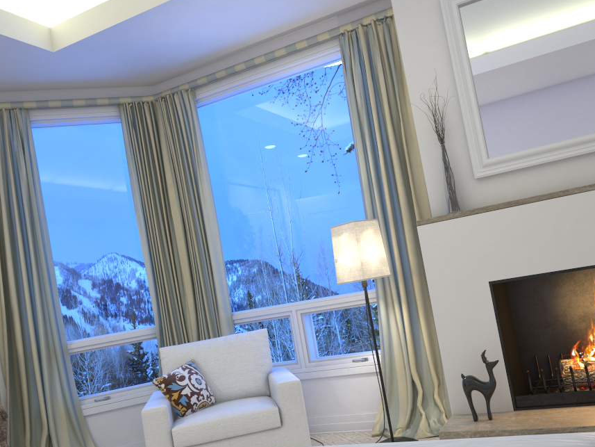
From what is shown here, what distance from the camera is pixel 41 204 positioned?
4.02 meters

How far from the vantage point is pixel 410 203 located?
11.5 ft

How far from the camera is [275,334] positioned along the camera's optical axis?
3968 millimetres

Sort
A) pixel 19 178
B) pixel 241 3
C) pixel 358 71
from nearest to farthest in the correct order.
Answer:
pixel 241 3 < pixel 358 71 < pixel 19 178

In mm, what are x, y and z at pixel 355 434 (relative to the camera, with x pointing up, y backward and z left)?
(-1245, -3589, -344)

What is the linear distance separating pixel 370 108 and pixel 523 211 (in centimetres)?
119

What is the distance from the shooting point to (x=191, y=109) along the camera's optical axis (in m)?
4.20

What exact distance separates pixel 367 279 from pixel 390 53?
132cm

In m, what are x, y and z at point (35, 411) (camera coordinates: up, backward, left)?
(-1.16, -3.79, 1.62)

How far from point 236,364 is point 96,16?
211 cm

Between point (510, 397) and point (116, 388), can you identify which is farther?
point (116, 388)

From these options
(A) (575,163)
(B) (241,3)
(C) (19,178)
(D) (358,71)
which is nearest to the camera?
(A) (575,163)

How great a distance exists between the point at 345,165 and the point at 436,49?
3.17 ft

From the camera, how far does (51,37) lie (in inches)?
143

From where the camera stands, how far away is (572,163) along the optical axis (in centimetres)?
283

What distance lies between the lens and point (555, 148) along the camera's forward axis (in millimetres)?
2839

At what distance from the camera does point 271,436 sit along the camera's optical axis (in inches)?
120

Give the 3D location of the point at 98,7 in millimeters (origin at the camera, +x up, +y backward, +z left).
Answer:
(1206, -3487, 1113)

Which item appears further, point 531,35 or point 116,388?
point 116,388

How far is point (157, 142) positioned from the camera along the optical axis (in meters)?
4.31

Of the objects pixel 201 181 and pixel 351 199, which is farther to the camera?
pixel 201 181

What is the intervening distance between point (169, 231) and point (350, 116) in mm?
1519

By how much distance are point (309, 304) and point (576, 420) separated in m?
1.75
